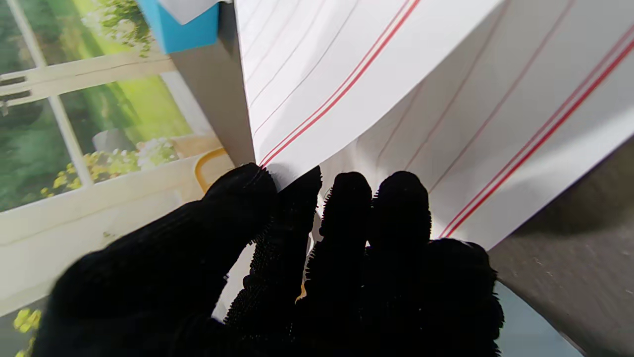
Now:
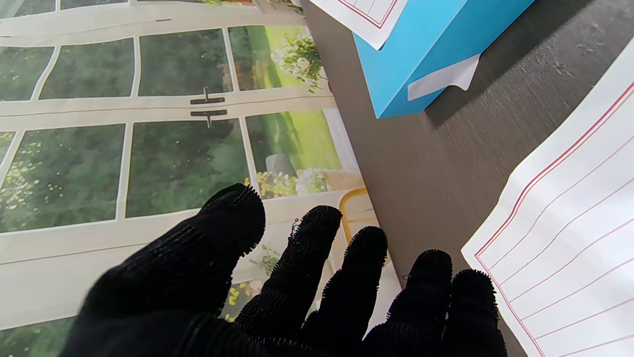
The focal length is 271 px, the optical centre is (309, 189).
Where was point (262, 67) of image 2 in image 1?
[74, 35]
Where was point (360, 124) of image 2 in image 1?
[196, 80]
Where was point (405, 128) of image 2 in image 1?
[217, 66]
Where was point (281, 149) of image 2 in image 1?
[112, 124]
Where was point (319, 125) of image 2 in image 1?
[159, 91]
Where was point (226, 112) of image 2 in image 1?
[29, 93]
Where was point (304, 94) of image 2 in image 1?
[134, 60]
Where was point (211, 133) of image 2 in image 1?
[10, 121]
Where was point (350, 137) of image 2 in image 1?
[196, 99]
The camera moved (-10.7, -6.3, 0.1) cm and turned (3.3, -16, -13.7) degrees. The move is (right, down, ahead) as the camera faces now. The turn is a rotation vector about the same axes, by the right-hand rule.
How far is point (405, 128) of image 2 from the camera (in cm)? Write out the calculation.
In image 1: (217, 66)
Lens distortion: small
With the camera's turn undone = (217, 66) rotated by (-3.3, 16, 13.7) degrees = (324, 80)
Parallax in x = 324 - 405 = -81 px
Pixels from centre = 324 - 309 = 15 px
Depth = (focal length × move right - pixels from centre × move ahead) / parallax = (271 × (-10.7) - 15 × 0.1) / (-81) = (-2899.7 - 1.5) / (-81) = -2901.2 / (-81) = 35.8 cm
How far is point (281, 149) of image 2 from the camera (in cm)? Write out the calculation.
In image 1: (112, 124)
Lens distortion: small
With the camera's turn undone = (112, 124) rotated by (-3.3, 16, 13.7) degrees = (227, 118)
Parallax in x = 227 - 281 = -54 px
Pixels from centre = 227 - 309 = -82 px
Depth = (focal length × move right - pixels from centre × move ahead) / parallax = (271 × (-10.7) - (-82) × 0.1) / (-54) = (-2899.7 - (-8.2)) / (-54) = -2891.5 / (-54) = 53.5 cm
